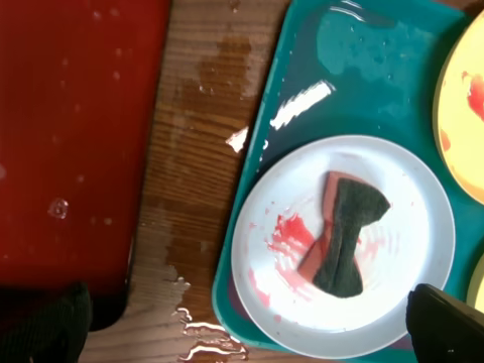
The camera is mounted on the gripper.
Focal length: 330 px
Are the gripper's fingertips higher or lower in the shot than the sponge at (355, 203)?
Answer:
The gripper's fingertips are lower in the shot.
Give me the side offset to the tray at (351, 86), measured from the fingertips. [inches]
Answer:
3.2 inches to the right to line up with the tray at (351, 86).
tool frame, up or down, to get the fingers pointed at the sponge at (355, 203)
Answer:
In the gripper frame, the vertical direction toward the sponge at (355, 203) is down.
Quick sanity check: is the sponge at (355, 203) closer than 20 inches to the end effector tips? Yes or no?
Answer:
Yes
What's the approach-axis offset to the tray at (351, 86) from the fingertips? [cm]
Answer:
About 20.1 centimeters along the axis.
